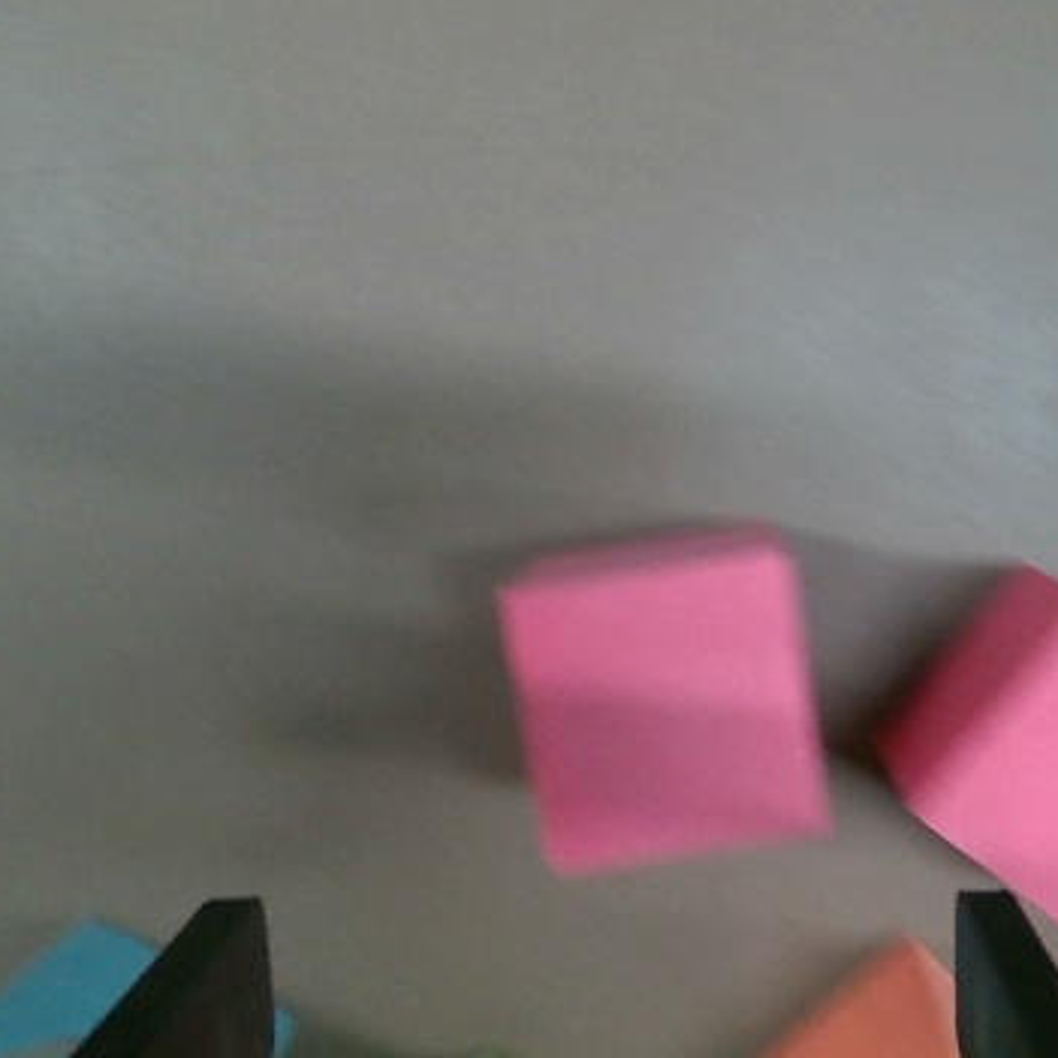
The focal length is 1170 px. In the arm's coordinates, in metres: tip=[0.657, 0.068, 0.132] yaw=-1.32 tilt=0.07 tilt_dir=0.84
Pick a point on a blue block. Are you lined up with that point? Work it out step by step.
Blue block: at (31, 1023)
Where the gripper would land: (649, 752)
Offset right in the picture: about -0.144 m
Offset up in the picture: about -0.068 m
Picture right, in the arm's axes = (cos(yaw), sin(yaw)) = (cos(-1.32), sin(-1.32)) = (0.248, -0.969)
Picture up, in the arm's axes = (-sin(yaw), cos(yaw)) = (0.969, 0.248)
Move = offset right * picture right + offset up * picture up = -0.144 * (0.248, -0.969) + (-0.068) * (0.969, 0.248) = (-0.102, 0.123) m
New position = tip + move = (0.657, 0.068) + (-0.102, 0.123) = (0.555, 0.191) m
Length of the move = sqrt((-0.102)^2 + 0.123^2) = 0.160 m
Lined up (within 0.02 m)? 0.160 >= 0.02, so no
